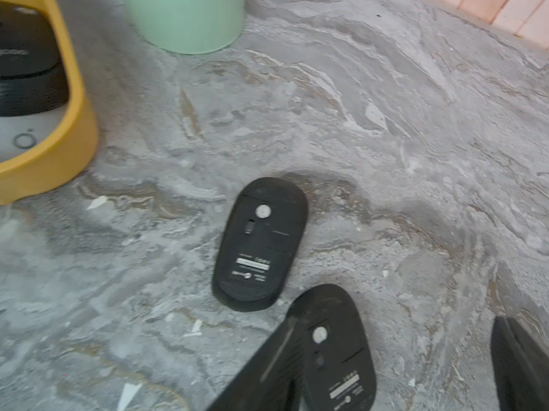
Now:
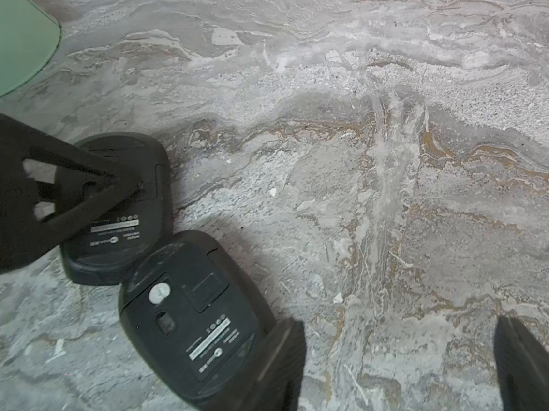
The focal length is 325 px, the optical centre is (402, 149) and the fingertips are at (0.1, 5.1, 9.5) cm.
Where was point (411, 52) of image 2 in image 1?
[497, 211]
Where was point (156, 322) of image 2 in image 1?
[312, 357]
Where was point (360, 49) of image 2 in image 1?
[466, 188]
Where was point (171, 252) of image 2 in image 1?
[333, 304]
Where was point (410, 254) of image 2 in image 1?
[464, 371]
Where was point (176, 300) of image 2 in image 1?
[328, 345]
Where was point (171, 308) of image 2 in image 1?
[324, 350]
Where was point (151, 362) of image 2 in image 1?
[306, 388]
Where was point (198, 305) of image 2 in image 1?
[341, 356]
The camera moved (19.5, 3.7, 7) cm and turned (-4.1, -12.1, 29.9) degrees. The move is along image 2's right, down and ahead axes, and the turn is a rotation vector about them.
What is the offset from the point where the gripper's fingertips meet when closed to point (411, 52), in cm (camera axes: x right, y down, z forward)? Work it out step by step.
In image 1: (497, 211)
Lens distortion: small
Without the rotation = (497, 211) rotated by (4.1, 12.1, -29.9) degrees = (588, 114)
Shift in x = 588 - 411 = 177 px
Pixels from centre = 588 - 402 = 186 px
Depth = (focal length · move right - pixels from centre · move ahead) / shift = (325 · 19.5 - 186 · 7) / 177 = (6337.5 - 1302) / 177 = 5035.5 / 177 = 28.4 cm
Right of the camera ≈ 0.8 cm
Down from the camera ≈ -8.0 cm
From the fingertips = (right, down, depth) - fingertips = (0.8, -8.0, 28.4) - (0.1, 5.1, 9.5) = (0.7, -13.1, 18.9) cm
Between the fingers? no
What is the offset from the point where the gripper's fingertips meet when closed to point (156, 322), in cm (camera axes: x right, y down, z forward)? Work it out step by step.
In image 1: (312, 357)
Lens distortion: small
Without the rotation = (312, 357) rotated by (4.1, 12.1, -29.9) degrees = (486, 325)
Shift in x = 486 - 156 = 330 px
Pixels from centre = 486 - 402 = 84 px
Depth = (focal length · move right - pixels from centre · move ahead) / shift = (325 · 19.5 - 84 · 7) / 330 = (6337.5 - 588) / 330 = 5749.5 / 330 = 17.4 cm
Right of the camera ≈ -13.1 cm
Down from the camera ≈ 8.7 cm
From the fingertips = (right, down, depth) - fingertips = (-13.1, 8.7, 17.4) - (0.1, 5.1, 9.5) = (-13.2, 3.6, 7.9) cm
Between the fingers? no
